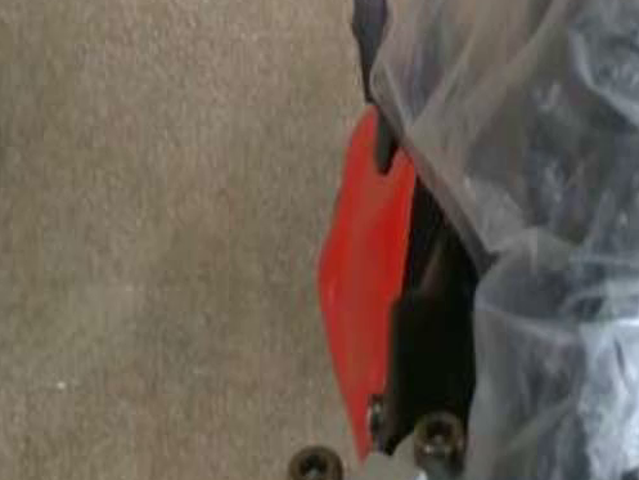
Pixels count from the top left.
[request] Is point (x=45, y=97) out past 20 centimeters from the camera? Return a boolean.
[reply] true
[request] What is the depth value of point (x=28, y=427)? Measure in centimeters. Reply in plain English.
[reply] The range from the camera to point (x=28, y=427) is 37.5 centimeters.
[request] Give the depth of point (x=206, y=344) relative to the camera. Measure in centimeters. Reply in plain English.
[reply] The camera depth at point (x=206, y=344) is 39.9 centimeters.
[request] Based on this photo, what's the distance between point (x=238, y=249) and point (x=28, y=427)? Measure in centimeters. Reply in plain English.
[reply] As the crow flies, point (x=238, y=249) to point (x=28, y=427) is 13.9 centimeters.
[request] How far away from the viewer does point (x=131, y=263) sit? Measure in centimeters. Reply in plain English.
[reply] The camera sees point (x=131, y=263) at a depth of 39.1 centimeters.
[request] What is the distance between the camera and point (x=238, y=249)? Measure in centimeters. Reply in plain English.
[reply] By my estimate, point (x=238, y=249) is 41.0 centimeters from the camera.
